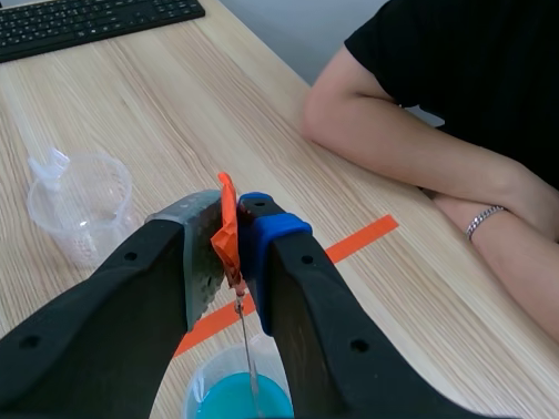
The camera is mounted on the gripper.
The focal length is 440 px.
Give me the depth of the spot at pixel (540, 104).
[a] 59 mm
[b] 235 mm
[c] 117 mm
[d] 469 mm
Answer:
d
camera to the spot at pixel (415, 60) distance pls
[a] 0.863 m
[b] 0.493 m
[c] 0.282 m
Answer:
b
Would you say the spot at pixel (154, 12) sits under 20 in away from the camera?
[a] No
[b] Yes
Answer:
a
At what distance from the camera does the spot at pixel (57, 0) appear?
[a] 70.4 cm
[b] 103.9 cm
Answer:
a
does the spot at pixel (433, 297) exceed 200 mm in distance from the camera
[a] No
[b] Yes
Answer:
b
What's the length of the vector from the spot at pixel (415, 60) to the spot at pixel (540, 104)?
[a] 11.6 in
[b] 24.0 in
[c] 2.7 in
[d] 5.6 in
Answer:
d
